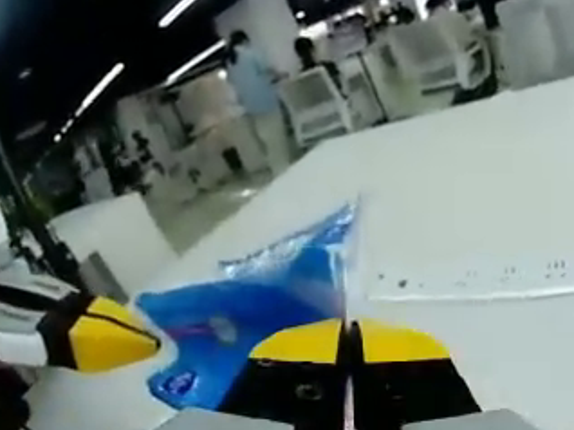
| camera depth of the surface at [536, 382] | 0.203 m |
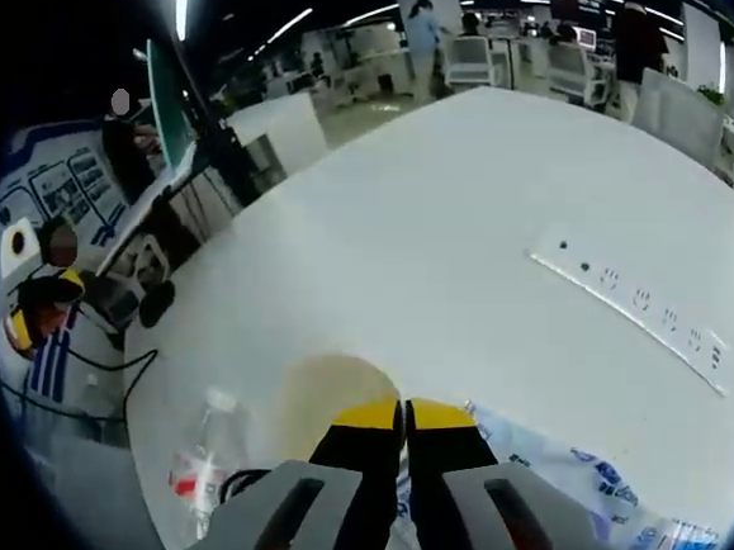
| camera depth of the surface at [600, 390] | 0.130 m |
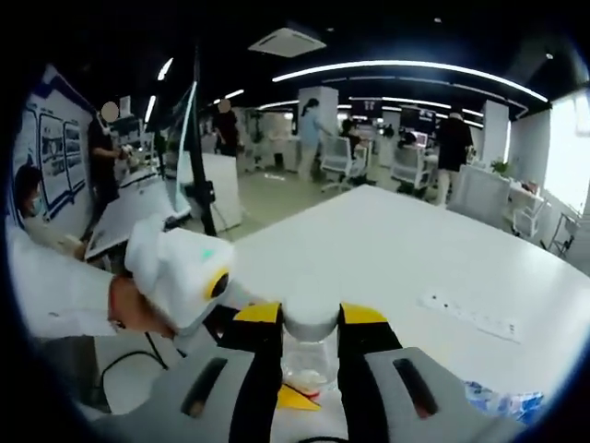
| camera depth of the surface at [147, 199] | 0.386 m |
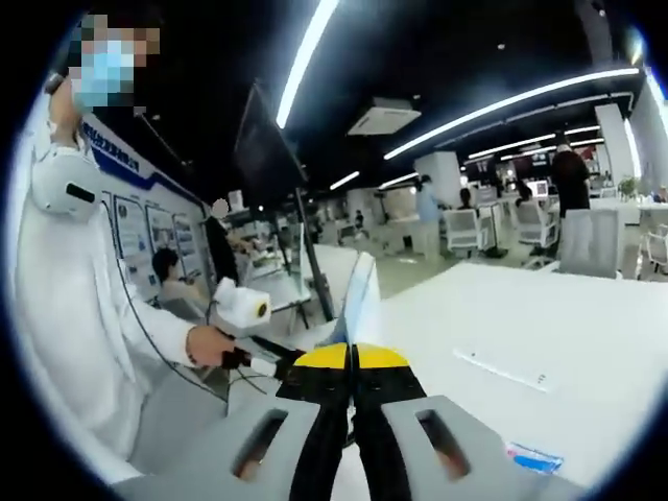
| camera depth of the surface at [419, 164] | 5.136 m |
